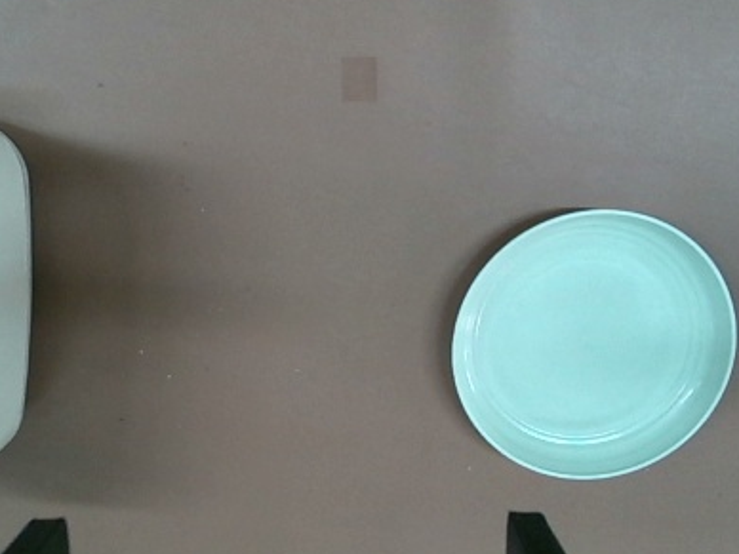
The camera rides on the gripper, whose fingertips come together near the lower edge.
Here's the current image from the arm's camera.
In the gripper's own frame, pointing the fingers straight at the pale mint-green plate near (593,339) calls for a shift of 19.3 cm to the right and 3.2 cm down.
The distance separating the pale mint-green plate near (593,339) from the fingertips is 41.5 cm.
